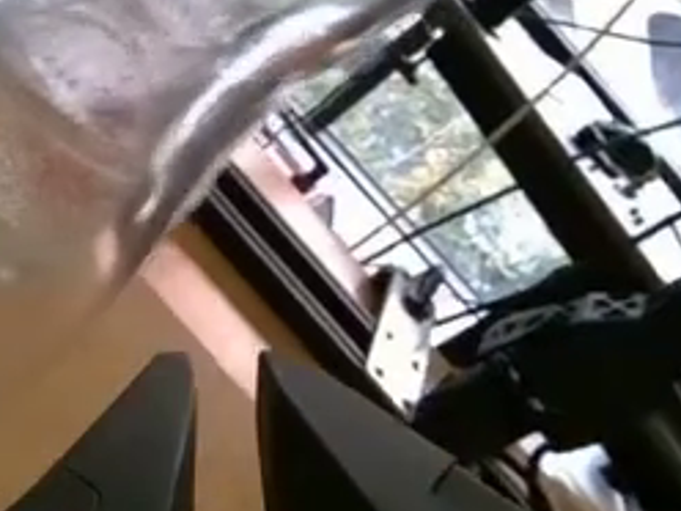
From the camera, how far is the surface at [232, 410]?
24.5 cm
Compared with the surface at [484, 89], is the surface at [421, 273] closer to the camera? True or false?
True
What's the depth to the surface at [586, 383]?
60.5 cm
